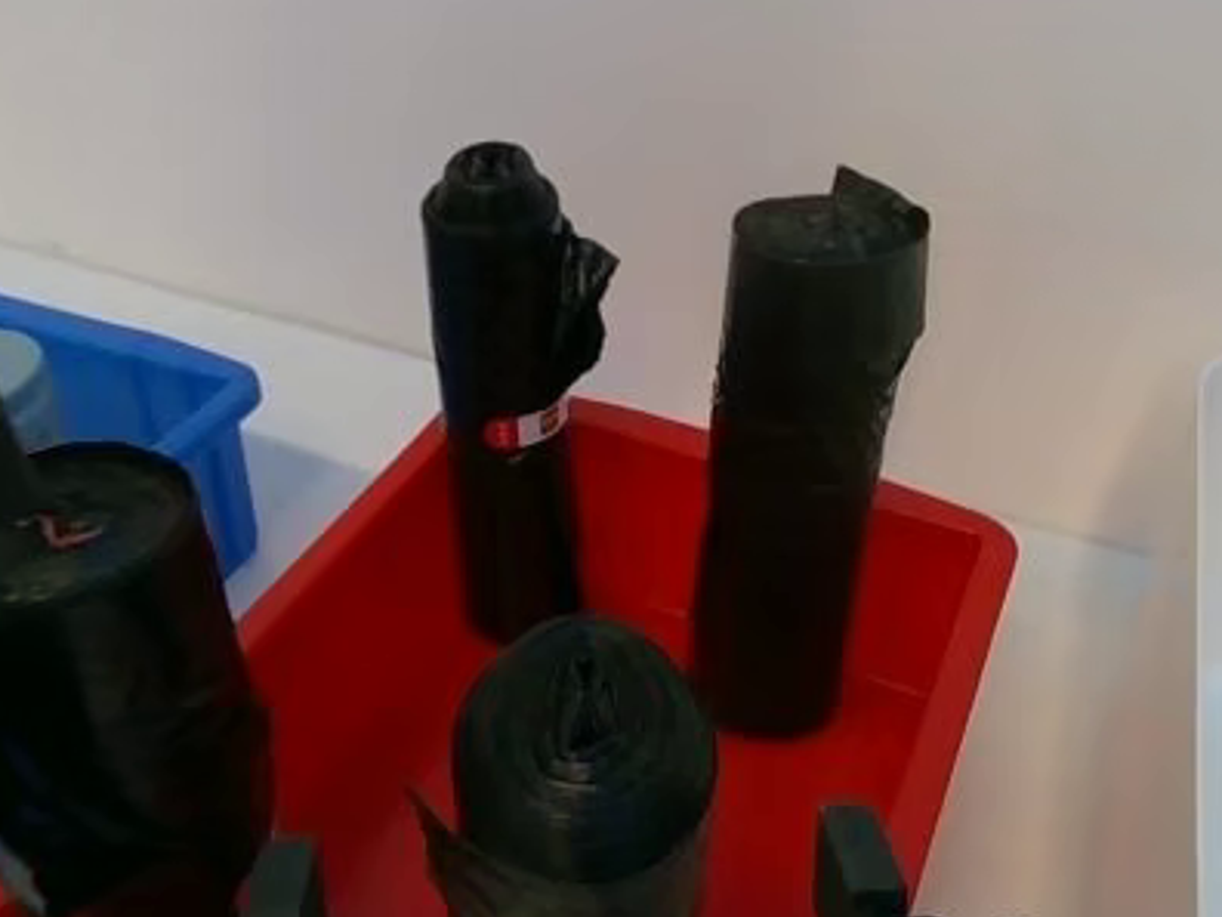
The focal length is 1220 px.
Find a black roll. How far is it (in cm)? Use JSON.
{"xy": [825, 291], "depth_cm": 27.8}
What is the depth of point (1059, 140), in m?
0.373
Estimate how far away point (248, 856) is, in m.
0.241
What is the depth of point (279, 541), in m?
0.452
